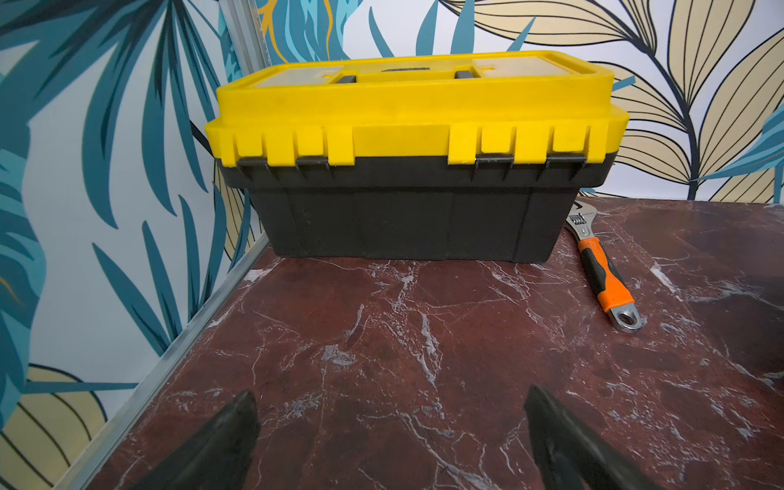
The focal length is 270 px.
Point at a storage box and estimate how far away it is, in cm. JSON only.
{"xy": [426, 157], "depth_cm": 23.3}
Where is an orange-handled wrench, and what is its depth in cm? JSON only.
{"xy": [608, 286], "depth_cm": 27.1}
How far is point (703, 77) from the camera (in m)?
0.347
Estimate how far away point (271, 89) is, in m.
0.229
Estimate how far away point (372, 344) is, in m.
0.253
